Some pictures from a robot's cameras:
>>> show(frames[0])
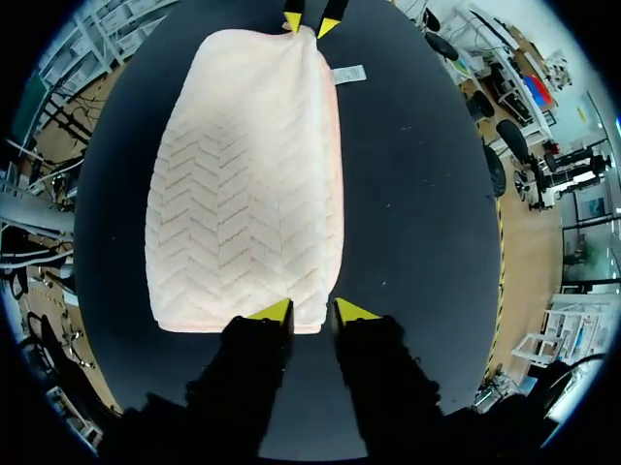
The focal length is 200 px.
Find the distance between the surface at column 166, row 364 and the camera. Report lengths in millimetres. ~151 millimeters.
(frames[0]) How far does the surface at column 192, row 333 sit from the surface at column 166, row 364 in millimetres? ~70 millimeters.
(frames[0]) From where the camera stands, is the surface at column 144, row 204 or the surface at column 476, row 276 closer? The surface at column 144, row 204.
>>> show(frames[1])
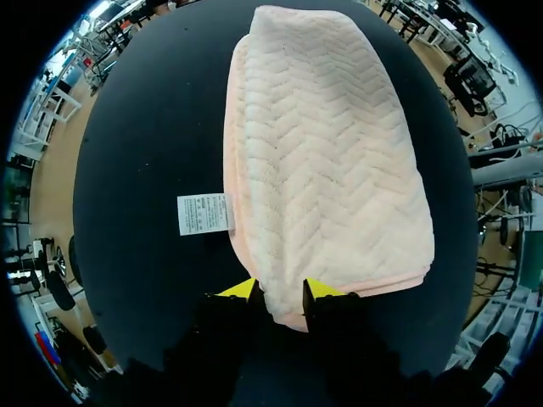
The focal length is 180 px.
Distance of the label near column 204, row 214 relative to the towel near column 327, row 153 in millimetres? ~104 millimeters.
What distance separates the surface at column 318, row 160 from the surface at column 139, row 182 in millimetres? ~170 millimeters.
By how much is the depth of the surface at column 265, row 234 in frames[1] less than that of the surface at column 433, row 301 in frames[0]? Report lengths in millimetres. 97 millimeters.
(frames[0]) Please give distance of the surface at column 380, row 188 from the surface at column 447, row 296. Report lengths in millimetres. ~165 millimeters.
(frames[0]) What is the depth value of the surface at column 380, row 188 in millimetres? ~213 millimeters.
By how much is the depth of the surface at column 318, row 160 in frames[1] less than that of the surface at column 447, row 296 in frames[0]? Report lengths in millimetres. 86 millimeters.
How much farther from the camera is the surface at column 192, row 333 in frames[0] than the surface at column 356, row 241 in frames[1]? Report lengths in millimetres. 42 millimeters.
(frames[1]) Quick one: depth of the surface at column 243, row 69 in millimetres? ~148 millimeters.
